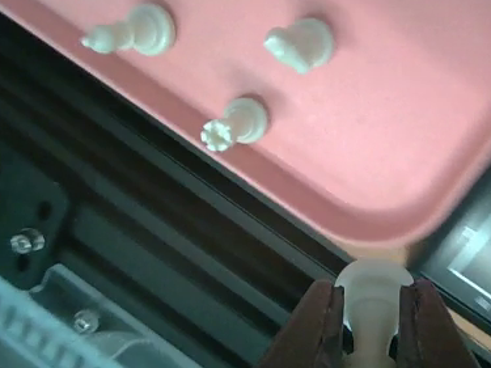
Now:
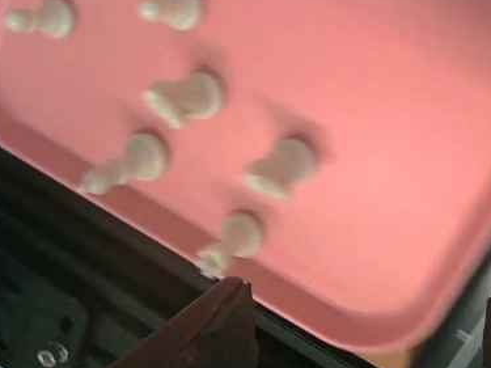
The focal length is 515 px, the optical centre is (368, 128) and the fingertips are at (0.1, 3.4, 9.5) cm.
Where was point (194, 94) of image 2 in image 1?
out of view
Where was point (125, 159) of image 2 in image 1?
[131, 23]
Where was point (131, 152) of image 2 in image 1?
[136, 21]
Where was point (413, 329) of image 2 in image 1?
[413, 228]
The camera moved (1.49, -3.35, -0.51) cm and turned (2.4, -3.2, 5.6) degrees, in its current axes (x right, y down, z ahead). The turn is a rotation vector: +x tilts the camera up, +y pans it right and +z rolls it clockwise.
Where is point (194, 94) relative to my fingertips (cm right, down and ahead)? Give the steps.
Same point in image 1: out of view, so can't triangulate
Depth ≈ 18.3 cm
Right of the camera = (x - centre x) * depth / focal length = (194 - 368) * 18.3 / 515 = -6.2 cm
Down from the camera = (y - centre y) * depth / focal length = (94 - 128) * 18.3 / 515 = -1.2 cm
Offset = (right, down, depth) - fingertips = (-6.2, -1.2, 18.3) - (0.1, 3.4, 9.5) = (-6.3, -4.6, 8.8) cm
Would closing now pinch that exact spot? no
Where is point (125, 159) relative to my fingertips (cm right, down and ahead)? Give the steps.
Same point in image 1: (131, 23)
Lens distortion: small
Corrected for the turn = (131, 23) rotated by (-2.4, 3.2, -5.6) degrees = (159, 69)
Parallax in y = 69 - 159 = -90 px
Pixels from centre = 69 - 128 = -59 px
Depth = (focal length * move down - pixels from centre * move ahead) / parallax = (515 * (-3.35) - (-59) * (-0.51)) / (-90) = (-1725.25 - 30.09) / (-90) = -1755.34 / (-90) = 19.5 cm
Right of the camera ≈ -9.4 cm
Down from the camera ≈ 1.2 cm
Offset = (right, down, depth) - fingertips = (-9.4, 1.2, 19.5) - (0.1, 3.4, 9.5) = (-9.5, -2.2, 10.0) cm
Would closing now pinch that exact spot? no
